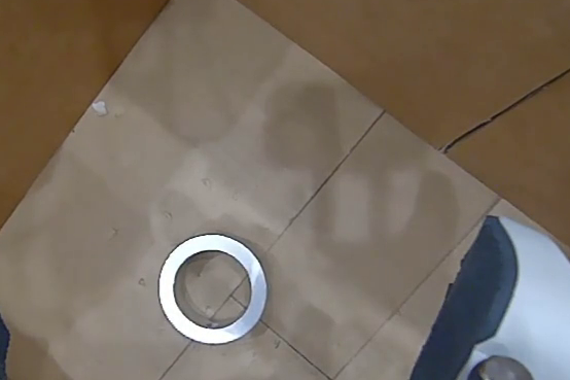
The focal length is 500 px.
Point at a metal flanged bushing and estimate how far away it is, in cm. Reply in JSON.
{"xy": [207, 244], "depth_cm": 23.0}
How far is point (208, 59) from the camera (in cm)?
23.7
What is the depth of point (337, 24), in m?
0.17
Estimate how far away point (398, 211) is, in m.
0.22
